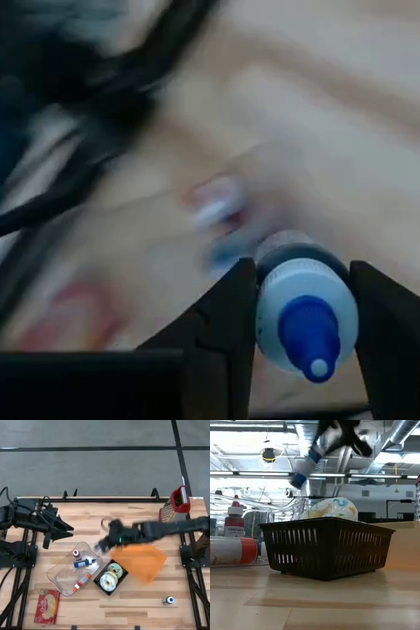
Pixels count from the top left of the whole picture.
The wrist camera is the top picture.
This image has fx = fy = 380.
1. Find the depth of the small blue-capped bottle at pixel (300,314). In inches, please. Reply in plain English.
The small blue-capped bottle at pixel (300,314) lies at roughly 3.1 inches from the camera.
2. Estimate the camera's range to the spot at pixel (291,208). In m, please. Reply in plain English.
The spot at pixel (291,208) lies at roughly 0.356 meters from the camera.
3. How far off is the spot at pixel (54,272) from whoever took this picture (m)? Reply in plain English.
The spot at pixel (54,272) lies at roughly 0.525 meters from the camera.
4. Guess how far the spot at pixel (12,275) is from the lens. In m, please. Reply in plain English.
From the viewpoint of this photo, the spot at pixel (12,275) is 0.551 meters away.
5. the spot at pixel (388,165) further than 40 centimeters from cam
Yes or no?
No.
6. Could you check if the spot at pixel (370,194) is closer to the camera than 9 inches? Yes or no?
No.
